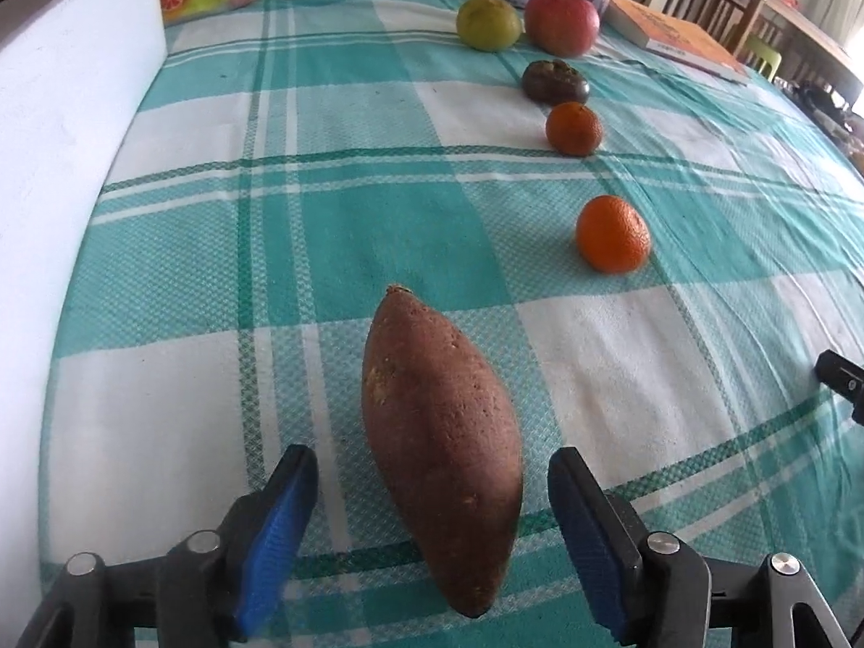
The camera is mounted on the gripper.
**Question:** If a function returns true when its first argument is farther from the camera, does `check(the sweet potato, the smaller mandarin at (614, 239))` return true?
(a) no
(b) yes
**Answer:** a

**Question:** If the robot turned its wrist camera as little as possible so that the red apple ended up dead centre, would it turn left or right?
(a) left
(b) right
**Answer:** b

**Question:** Suppose someone insists the sweet potato is not farther from the camera than the green fruit at (485, 20). Are they wrong or right?
(a) wrong
(b) right
**Answer:** b

**Question:** Suppose a depth-based mist overlay is applied to the picture. Which of the green fruit at (485, 20) or the smaller mandarin at (614, 239) would be hidden more by the mist?
(a) the green fruit
(b) the smaller mandarin
**Answer:** a

**Question:** A vertical line sweeps across the photo from right to left. Which does it reach last, the sweet potato or the smaller mandarin at (614, 239)?
(a) the sweet potato
(b) the smaller mandarin
**Answer:** a

**Question:** A caption banner slides in from one edge of the photo. From which edge, bottom or top, must it come to cover the smaller mandarin at (614, 239) before the red apple?
(a) bottom
(b) top
**Answer:** a

